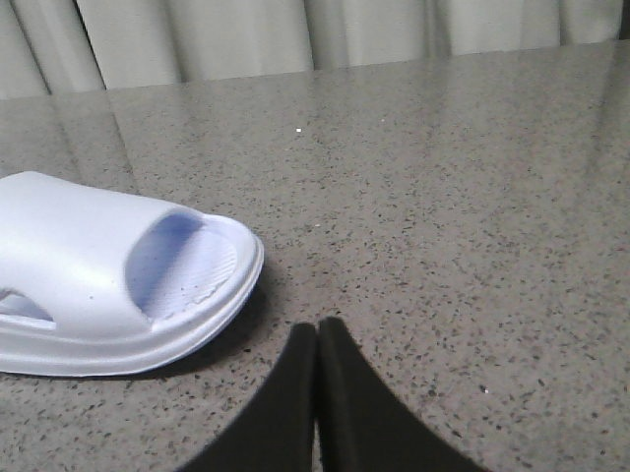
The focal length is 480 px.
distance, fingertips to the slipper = 10.4 centimeters
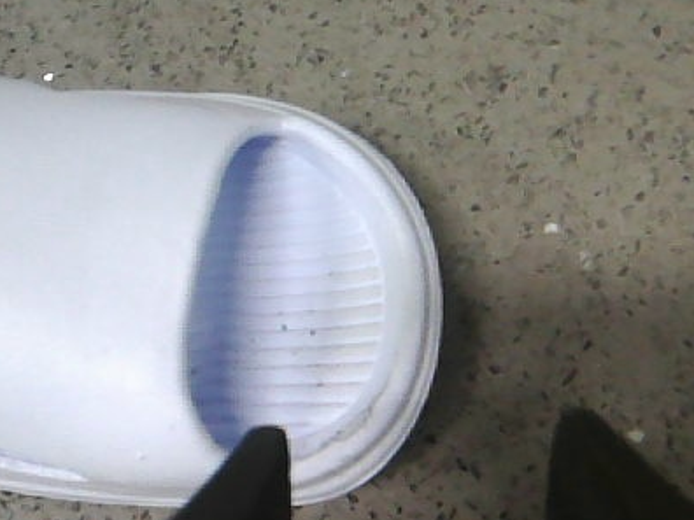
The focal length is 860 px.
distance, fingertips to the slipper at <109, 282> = 8.8 centimeters
